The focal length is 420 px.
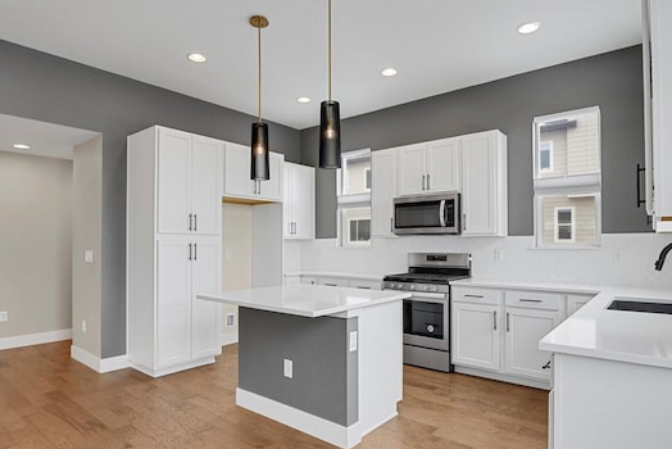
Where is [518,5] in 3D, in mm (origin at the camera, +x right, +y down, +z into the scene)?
(1332, -1596, 3193)

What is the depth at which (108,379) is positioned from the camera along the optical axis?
387 centimetres

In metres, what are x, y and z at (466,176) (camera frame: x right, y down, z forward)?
(1.34, -0.49, 4.45)

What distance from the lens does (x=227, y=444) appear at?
2.62 metres

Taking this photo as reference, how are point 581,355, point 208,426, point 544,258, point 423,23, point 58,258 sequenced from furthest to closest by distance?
point 58,258 → point 544,258 → point 423,23 → point 208,426 → point 581,355

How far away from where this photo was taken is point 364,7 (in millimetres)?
3188

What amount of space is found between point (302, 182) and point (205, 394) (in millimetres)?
3235

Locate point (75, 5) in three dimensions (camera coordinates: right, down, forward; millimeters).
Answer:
(-1907, -1594, 3075)

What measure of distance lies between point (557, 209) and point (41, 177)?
238 inches

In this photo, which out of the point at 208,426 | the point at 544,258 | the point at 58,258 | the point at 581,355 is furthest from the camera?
the point at 58,258

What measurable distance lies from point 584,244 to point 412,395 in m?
2.19

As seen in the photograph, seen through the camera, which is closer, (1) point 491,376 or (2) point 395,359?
(2) point 395,359

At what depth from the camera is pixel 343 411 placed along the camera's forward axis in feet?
8.65

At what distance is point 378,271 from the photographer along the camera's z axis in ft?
17.9

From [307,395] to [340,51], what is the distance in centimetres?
294

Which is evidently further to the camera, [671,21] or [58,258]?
[58,258]

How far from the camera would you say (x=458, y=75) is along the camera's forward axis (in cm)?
446

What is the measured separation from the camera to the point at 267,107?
540cm

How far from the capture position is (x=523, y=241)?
435cm

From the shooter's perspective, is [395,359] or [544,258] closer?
[395,359]

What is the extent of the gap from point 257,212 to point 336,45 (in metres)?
2.57

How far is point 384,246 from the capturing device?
5.42 meters

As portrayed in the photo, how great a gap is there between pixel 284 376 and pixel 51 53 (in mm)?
3538
